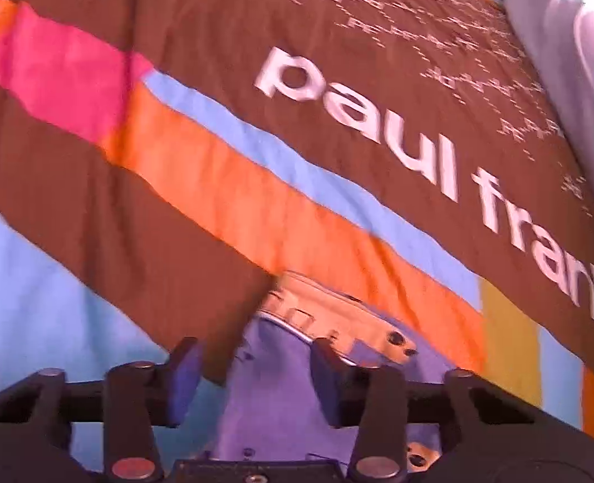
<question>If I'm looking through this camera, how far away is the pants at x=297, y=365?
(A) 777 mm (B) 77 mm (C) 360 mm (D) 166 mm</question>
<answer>D</answer>
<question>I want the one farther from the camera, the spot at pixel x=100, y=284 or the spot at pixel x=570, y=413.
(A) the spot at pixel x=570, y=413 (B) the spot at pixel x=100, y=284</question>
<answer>A</answer>
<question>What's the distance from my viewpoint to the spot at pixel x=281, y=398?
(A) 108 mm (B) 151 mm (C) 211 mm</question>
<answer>B</answer>
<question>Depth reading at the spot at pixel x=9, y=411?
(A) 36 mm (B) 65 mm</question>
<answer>B</answer>
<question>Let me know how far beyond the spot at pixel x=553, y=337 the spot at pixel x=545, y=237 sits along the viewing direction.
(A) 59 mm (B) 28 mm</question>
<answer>A</answer>
